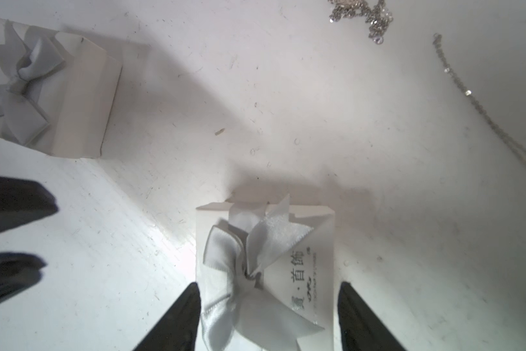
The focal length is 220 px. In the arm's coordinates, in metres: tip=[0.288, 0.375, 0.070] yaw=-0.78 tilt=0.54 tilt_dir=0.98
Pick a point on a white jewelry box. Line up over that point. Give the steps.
White jewelry box: pixel (299, 280)
Going straight down, the gripper lands at: (274, 275)
Offset right in the image ≈ 0.013 m
Offset up in the image ≈ -0.003 m
Image right, in the arm's axes = (cos(yaw), sin(yaw)) = (cos(-0.78), sin(-0.78)) = (0.711, -0.703)
Image up, in the arm's axes = (-sin(yaw), cos(yaw)) = (0.703, 0.711)
Move = offset right * image right + offset up * image up = 0.013 * (0.711, -0.703) + (-0.003) * (0.703, 0.711) = (0.007, -0.011) m
Target = tip + move = (0.288, 0.375) + (0.007, -0.011) = (0.295, 0.364) m
Length of the move = sqrt(0.007^2 + (-0.011)^2) = 0.013 m
Already lined up (within 0.02 m)? 0.013 < 0.02, so yes
